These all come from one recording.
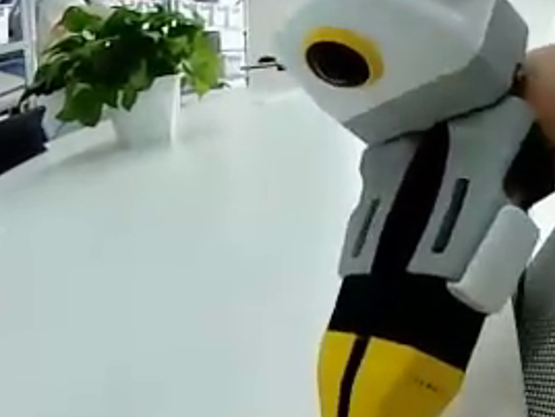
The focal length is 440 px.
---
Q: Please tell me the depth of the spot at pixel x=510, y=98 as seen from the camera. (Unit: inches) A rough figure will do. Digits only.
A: 5
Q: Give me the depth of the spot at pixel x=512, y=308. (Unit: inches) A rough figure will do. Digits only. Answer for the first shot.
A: 9
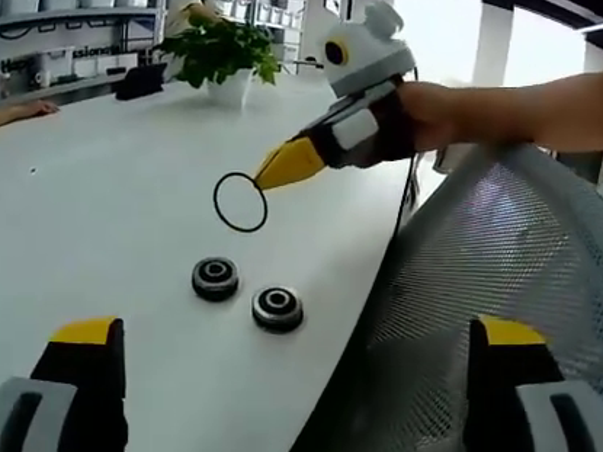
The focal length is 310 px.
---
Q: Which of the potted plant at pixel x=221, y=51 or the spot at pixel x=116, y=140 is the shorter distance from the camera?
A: spot at pixel x=116, y=140
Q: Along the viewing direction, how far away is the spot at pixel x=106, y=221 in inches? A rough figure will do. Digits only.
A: 13
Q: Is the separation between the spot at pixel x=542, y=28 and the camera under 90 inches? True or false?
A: false
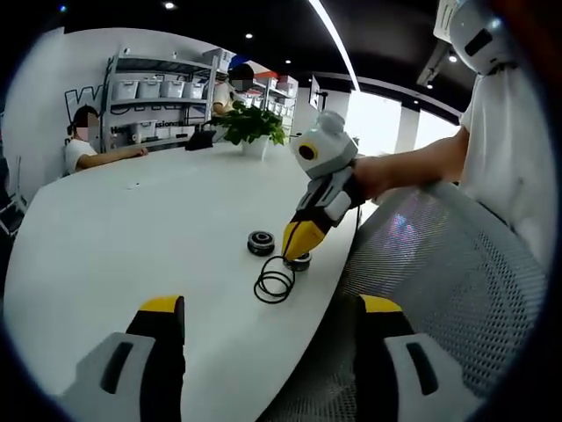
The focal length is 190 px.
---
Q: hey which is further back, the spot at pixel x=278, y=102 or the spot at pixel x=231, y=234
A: spot at pixel x=278, y=102
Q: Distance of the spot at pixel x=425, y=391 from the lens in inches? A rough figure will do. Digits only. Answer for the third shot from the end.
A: 5
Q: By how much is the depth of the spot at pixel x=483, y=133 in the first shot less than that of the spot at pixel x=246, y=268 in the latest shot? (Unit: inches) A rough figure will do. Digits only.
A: 5
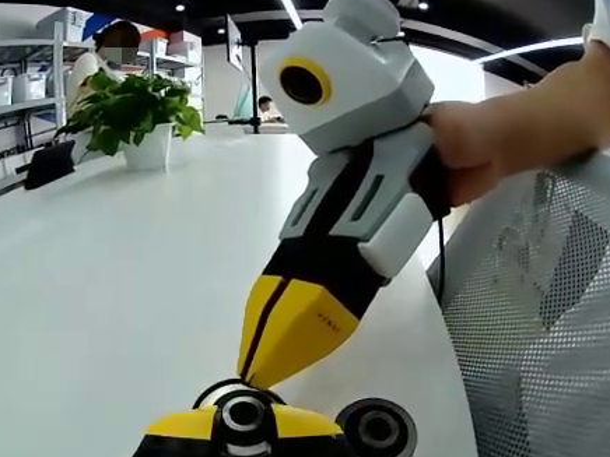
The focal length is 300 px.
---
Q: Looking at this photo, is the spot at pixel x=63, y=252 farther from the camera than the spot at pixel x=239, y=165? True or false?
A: false
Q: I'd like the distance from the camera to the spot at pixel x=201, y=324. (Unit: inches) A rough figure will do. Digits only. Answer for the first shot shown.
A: 10
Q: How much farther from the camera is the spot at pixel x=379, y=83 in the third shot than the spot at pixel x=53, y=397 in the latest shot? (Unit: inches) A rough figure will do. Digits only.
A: 135
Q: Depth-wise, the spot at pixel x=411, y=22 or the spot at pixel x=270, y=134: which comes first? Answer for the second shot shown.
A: spot at pixel x=270, y=134
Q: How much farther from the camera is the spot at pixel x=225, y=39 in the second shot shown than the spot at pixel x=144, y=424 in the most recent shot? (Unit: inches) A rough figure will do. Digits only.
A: 26
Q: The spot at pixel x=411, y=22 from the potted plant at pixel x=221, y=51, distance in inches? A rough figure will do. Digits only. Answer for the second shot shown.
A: 208
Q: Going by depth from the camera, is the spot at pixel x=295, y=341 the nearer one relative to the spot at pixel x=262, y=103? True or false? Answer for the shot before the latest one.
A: true
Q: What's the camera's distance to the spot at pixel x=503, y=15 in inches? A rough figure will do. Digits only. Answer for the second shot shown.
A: 142
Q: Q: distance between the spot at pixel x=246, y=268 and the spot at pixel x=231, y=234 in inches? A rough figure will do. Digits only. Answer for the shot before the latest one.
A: 3
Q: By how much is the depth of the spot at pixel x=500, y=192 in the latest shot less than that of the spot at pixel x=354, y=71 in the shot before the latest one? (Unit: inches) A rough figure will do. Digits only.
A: 125
